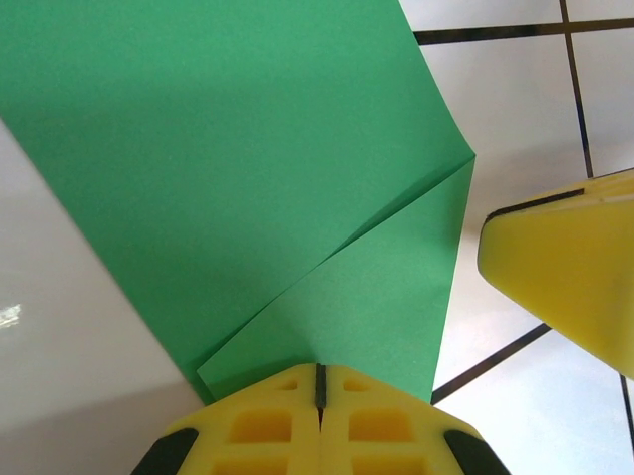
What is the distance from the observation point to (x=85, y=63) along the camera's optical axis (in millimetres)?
75

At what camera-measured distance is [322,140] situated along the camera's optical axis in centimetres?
9.8

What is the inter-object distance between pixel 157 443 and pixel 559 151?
0.15m

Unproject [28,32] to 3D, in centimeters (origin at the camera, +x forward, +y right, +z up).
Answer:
(7.1, -5.2, 3.7)

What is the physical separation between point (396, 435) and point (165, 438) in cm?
4.0

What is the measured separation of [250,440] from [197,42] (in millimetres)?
81

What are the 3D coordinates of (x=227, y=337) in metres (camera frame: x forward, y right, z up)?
(0.087, -0.020, -0.022)

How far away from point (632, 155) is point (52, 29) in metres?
0.20

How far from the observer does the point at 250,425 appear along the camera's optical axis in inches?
2.82

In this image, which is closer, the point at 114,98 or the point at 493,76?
the point at 114,98

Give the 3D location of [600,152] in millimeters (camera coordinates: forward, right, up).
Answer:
(154, 111, 33)

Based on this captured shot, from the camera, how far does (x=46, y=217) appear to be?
72 mm

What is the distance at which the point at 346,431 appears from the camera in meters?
0.06

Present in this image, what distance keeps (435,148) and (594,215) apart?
0.05m

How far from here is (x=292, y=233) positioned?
94mm

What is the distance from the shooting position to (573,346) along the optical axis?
0.15 metres

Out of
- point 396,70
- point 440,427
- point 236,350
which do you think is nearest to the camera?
point 440,427

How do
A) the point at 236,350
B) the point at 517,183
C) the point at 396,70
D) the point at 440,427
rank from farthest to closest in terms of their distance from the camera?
the point at 517,183, the point at 396,70, the point at 236,350, the point at 440,427

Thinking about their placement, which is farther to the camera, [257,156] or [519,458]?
[519,458]

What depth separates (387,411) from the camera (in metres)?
0.07

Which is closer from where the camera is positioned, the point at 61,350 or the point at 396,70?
the point at 61,350

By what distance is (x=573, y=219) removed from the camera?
0.256 feet

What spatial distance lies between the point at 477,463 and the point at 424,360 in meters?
0.06
